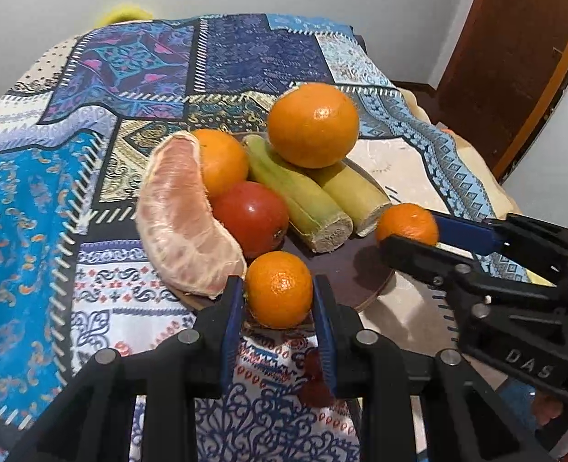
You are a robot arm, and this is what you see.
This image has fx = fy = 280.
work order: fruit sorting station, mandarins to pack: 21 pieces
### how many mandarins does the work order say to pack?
the work order says to pack 21 pieces.

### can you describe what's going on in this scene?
a plate of fruit, including a peeled citrus wedge and several orange citrus fruits, sits on a colorful patchwork cloth. a black gripper reaches in from the bottom with a small orange fruit between its fingers, and another black robot arm comes in from the right.

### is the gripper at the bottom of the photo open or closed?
partly open, around a fruit

### Check if the large orange located at <312, 126> is closer to camera than the pomelo wedge located at <183, 219>.
No.

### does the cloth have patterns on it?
yes, lots of them

